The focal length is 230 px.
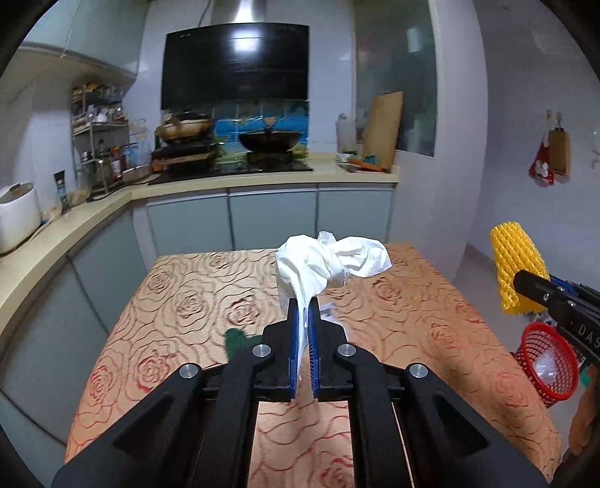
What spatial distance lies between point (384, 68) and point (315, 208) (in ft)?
2.85

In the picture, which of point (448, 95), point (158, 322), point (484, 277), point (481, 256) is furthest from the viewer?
point (481, 256)

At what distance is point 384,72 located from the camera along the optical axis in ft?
2.92

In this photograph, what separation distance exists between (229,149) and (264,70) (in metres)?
0.53

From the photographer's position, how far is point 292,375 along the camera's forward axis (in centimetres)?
6.7

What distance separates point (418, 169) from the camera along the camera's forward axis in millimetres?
822

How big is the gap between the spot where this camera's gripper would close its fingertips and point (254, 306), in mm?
259

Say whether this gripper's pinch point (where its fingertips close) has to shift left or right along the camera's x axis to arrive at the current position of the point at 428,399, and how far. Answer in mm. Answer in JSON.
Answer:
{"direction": "right", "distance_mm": 37}

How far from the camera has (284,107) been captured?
121.7 cm

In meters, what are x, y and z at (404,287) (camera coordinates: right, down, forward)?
(0.206, 0.074, 0.416)

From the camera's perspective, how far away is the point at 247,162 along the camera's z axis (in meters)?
1.11

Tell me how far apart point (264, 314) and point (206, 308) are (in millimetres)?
101

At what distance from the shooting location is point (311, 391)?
0.776 feet

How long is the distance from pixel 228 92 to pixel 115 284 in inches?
43.42

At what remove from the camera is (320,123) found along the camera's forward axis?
1.31 metres

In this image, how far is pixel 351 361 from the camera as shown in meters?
0.07

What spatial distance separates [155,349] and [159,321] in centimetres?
6.2

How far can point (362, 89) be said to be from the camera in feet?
3.75

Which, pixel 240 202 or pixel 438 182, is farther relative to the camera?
pixel 240 202

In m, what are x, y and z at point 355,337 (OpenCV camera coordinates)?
(0.081, 0.128, 0.314)

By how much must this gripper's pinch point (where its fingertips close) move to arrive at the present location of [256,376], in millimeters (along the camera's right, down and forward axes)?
(-14, 6, -65)

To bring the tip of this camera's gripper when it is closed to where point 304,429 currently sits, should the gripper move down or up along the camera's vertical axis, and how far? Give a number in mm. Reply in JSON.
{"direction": "down", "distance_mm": 157}

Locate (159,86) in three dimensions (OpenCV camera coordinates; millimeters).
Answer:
(-842, -978, 940)

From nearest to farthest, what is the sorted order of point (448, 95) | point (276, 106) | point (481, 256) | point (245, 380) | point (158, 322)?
point (245, 380) < point (158, 322) < point (448, 95) < point (276, 106) < point (481, 256)

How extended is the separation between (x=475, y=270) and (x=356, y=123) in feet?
5.33

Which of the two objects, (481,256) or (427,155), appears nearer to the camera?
(427,155)

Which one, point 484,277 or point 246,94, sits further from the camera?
point 484,277
